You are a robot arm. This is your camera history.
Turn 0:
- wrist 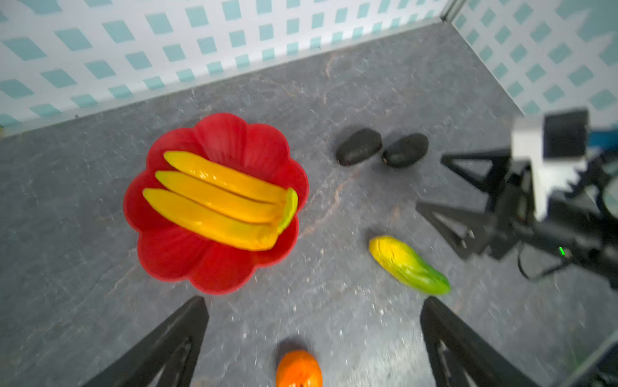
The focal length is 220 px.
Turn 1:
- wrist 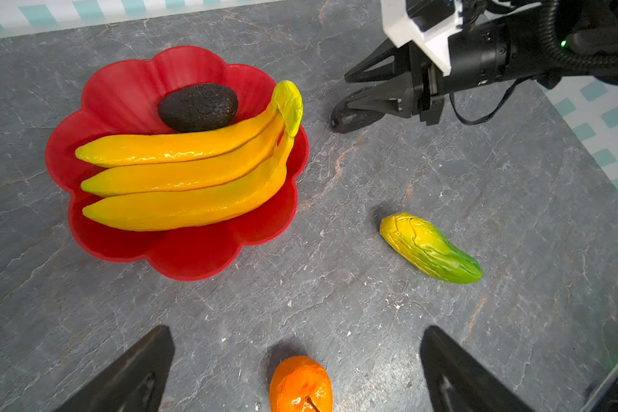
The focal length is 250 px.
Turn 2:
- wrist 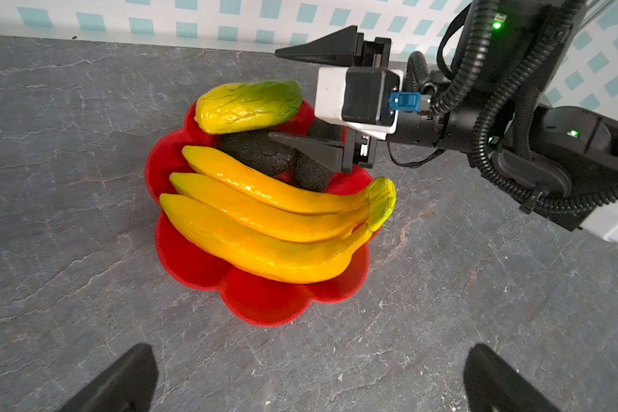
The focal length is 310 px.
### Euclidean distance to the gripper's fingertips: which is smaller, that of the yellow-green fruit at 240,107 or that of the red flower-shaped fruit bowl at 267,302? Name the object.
the red flower-shaped fruit bowl

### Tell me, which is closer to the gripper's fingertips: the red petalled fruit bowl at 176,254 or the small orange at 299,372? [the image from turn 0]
the small orange

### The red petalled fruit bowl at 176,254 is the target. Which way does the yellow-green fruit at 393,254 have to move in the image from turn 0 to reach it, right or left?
left

